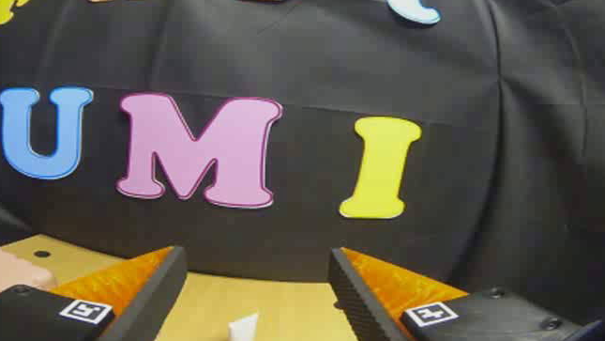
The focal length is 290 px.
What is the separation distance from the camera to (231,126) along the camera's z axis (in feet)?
1.978

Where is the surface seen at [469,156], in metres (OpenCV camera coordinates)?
(0.488, -0.037, 0.703)

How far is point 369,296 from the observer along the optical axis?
0.324 feet

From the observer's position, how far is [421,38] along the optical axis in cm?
63.5

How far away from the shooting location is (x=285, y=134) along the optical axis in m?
0.628

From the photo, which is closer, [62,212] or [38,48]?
[38,48]

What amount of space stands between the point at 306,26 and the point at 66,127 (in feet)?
2.218

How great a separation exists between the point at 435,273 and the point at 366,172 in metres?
0.483

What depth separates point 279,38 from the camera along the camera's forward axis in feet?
1.932

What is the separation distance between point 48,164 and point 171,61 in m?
0.472

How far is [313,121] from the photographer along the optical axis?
0.631 m

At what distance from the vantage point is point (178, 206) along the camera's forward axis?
632 millimetres

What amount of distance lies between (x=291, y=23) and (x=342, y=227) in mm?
574

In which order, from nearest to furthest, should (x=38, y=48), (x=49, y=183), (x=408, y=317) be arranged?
(x=408, y=317), (x=38, y=48), (x=49, y=183)

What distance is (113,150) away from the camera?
582 millimetres

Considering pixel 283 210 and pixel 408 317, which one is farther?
pixel 283 210

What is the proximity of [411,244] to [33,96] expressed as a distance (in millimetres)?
1133

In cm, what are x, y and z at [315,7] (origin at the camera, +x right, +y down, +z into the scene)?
(5.0, -45.0, 58.6)

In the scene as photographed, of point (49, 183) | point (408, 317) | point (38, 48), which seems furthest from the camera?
point (49, 183)

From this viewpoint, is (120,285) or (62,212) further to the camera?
(62,212)

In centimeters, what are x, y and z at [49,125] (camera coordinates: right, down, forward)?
(-65.0, -12.6, 49.9)

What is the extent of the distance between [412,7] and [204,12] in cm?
56.6

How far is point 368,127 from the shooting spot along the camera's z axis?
64.9 cm
